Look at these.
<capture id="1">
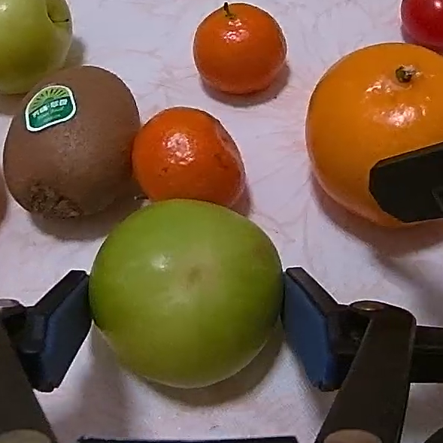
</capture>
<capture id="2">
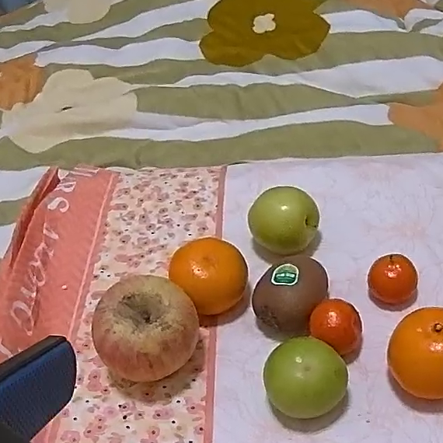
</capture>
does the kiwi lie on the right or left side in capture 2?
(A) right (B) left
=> (A)
